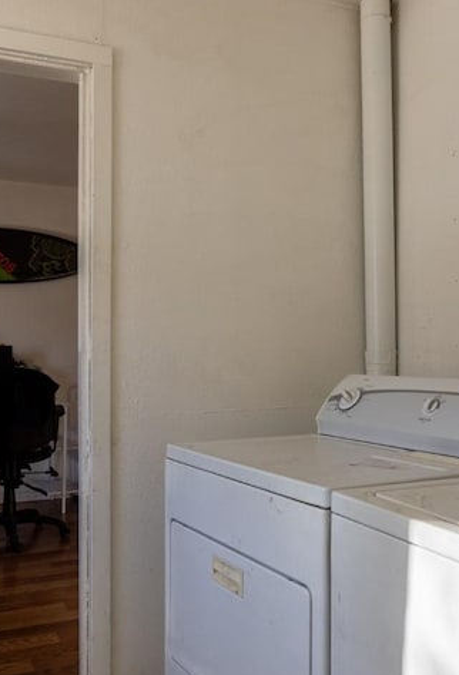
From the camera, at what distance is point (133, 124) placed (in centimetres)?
215

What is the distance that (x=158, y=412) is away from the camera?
85.1 inches

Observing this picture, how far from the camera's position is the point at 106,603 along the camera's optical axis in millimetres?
2052

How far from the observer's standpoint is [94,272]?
207 centimetres

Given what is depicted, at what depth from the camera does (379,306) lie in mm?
2381

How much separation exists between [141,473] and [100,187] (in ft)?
2.84

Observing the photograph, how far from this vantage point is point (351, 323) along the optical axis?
2461mm

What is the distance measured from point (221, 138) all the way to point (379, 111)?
1.84ft

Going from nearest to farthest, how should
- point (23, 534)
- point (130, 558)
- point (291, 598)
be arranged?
point (291, 598) < point (130, 558) < point (23, 534)

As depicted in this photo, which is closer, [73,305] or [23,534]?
[23,534]

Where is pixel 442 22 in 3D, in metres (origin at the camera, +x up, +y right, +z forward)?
(1.00, 0.68, 2.23)

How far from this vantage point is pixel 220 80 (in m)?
2.27

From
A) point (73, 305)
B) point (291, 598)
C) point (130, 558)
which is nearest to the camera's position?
point (291, 598)

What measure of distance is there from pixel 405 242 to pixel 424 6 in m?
0.77

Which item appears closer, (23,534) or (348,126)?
(348,126)

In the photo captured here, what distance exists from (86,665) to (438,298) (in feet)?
5.10

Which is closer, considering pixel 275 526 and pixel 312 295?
pixel 275 526

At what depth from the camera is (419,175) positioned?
2.33 m

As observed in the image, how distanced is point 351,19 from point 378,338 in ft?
3.71

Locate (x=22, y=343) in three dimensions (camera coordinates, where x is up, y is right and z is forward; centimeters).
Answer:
(-5, -156, 530)

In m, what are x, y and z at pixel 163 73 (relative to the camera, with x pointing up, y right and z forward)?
(0.82, -0.20, 2.19)

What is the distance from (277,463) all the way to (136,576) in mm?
830

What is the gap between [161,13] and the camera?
2197 mm
